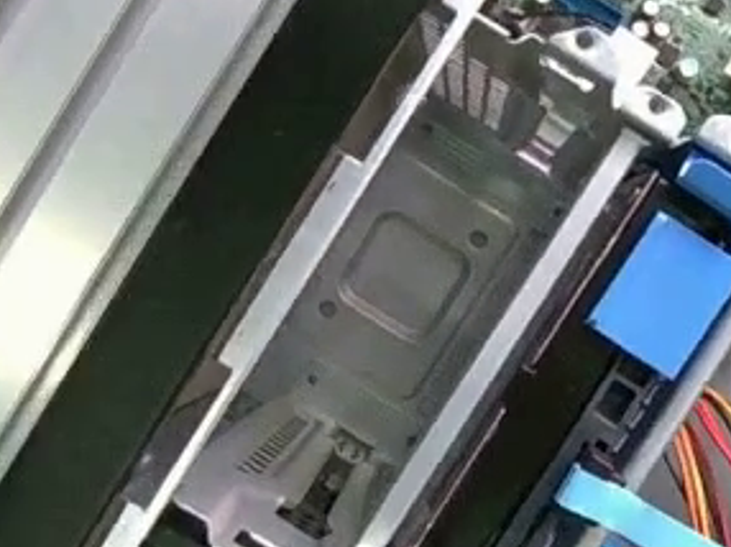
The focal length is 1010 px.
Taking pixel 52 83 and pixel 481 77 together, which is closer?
pixel 481 77

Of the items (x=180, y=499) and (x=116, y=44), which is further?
(x=116, y=44)

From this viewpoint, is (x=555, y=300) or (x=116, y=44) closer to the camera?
(x=555, y=300)

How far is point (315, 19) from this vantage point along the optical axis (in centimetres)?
17.9

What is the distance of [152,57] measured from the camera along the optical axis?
361 mm

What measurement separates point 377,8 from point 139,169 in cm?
20.1

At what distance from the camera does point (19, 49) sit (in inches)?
14.36

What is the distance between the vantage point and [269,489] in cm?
24.1

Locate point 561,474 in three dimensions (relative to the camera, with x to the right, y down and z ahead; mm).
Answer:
(39, 40, 196)

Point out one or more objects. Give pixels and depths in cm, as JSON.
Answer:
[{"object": "disk", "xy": [624, 389], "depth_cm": 19.8}]

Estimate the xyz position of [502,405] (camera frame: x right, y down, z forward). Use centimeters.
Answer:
(2.7, 2.6, 19.8)

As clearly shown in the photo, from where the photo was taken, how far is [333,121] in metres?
0.179

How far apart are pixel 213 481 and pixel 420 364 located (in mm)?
137

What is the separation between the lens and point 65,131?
0.365m

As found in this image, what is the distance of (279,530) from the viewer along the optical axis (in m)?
0.227

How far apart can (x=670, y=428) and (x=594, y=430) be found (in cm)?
1.7

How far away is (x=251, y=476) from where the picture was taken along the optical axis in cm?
24.1
